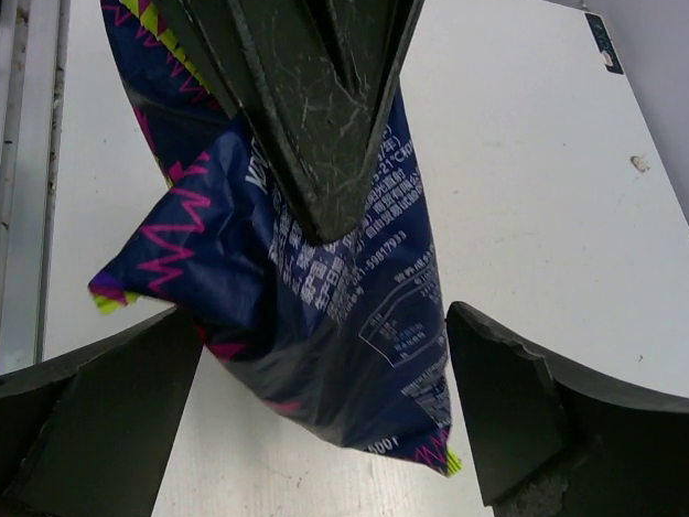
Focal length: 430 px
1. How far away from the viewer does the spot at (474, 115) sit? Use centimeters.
48.6
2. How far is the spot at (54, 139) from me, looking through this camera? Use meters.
0.321
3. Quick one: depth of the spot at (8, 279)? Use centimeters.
28.0
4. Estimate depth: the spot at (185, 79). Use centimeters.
11.4
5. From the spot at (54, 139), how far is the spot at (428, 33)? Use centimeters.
40.8
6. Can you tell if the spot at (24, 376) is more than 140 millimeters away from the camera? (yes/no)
no
